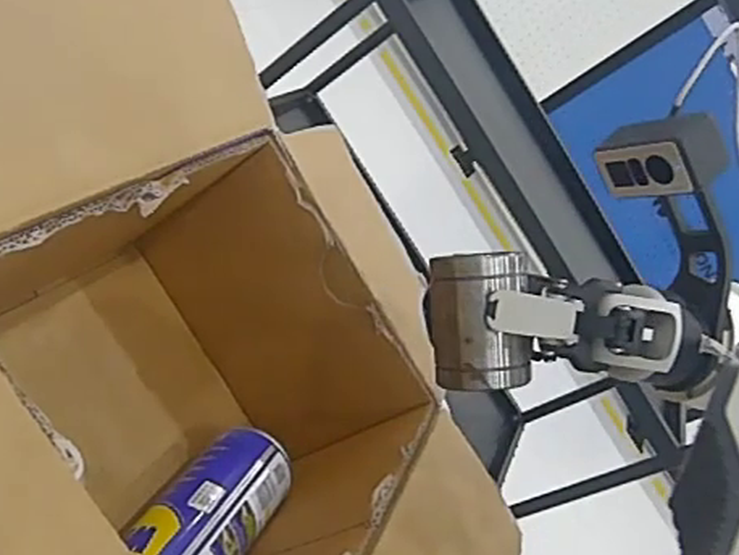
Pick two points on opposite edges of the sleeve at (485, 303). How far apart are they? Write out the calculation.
True size ≈ 8.4 cm
Edges: (485, 252), (485, 392)
Size in the image = 392 - 252 = 140 px
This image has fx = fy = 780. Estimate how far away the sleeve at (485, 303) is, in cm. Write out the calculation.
Distance from the camera = focal length * true size / size in the image = 780 * 8.4 / 140 = 46.8 cm
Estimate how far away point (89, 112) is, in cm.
36.4
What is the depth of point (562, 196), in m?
1.220
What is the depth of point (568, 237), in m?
1.117
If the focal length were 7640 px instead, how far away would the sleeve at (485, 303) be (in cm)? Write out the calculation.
Distance from the camera = focal length * true size / size in the image = 7640 * 8.4 / 140 = 458.4 cm
